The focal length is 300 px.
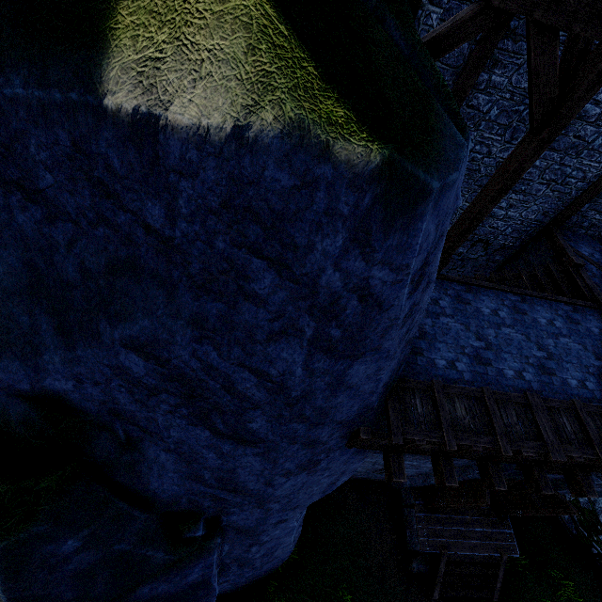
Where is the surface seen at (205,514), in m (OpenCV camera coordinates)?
(-1.62, 3.64, 5.11)

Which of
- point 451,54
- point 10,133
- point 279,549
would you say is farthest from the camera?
point 279,549

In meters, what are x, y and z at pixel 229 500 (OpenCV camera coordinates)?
(-1.19, 3.35, 5.04)

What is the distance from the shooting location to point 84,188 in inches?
104

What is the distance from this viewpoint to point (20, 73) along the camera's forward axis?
227 centimetres

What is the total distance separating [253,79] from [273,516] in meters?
6.72

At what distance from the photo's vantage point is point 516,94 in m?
6.93

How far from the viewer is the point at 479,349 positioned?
244 inches

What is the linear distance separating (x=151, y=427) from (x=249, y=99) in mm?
3888

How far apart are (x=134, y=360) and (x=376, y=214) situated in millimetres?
2961

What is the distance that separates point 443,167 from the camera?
289 cm

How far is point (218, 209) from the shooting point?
251 cm

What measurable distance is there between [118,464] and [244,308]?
3.10 m

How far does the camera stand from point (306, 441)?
455 centimetres

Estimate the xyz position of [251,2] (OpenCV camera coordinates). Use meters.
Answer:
(-0.37, -2.21, 2.23)

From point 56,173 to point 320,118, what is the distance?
2.31 m

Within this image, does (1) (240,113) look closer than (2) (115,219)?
Yes

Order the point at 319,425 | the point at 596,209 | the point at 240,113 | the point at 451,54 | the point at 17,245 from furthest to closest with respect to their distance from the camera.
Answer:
the point at 596,209 → the point at 451,54 → the point at 319,425 → the point at 17,245 → the point at 240,113

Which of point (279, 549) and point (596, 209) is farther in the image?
point (596, 209)

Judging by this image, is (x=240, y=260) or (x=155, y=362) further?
(x=155, y=362)

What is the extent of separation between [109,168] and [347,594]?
35.6ft

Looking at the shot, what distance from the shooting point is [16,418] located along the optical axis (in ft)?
11.7

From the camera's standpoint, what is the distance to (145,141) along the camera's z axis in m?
2.36
